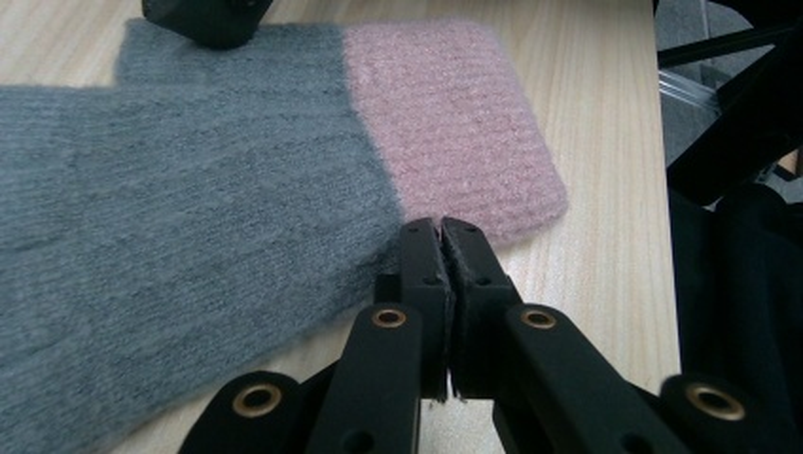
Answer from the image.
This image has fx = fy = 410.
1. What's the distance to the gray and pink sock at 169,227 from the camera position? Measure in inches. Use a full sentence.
From where the picture was taken, the gray and pink sock at 169,227 is about 4 inches away.
